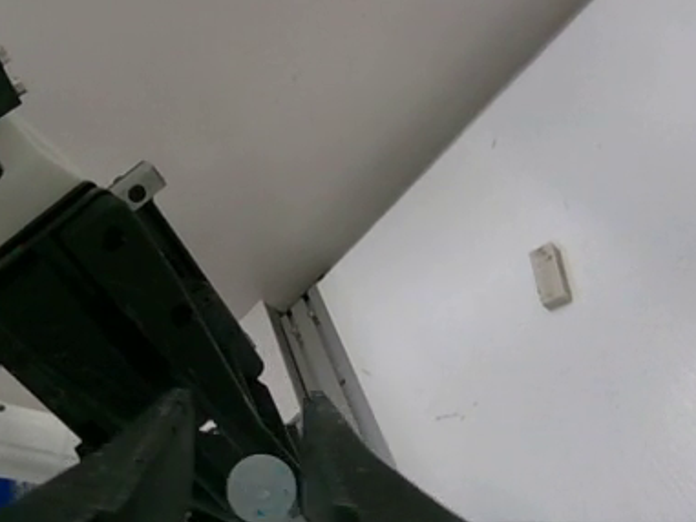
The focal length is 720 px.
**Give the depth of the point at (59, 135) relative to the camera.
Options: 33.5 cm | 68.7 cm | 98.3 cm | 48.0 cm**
68.7 cm

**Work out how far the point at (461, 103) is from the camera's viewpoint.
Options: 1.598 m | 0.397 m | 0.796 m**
0.796 m

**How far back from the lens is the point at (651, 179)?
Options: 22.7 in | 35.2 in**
22.7 in

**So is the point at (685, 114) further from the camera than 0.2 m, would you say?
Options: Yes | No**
Yes

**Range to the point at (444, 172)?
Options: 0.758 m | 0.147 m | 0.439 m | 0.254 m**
0.758 m

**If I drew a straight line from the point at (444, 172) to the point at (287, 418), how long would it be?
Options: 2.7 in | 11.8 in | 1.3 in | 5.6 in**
11.8 in

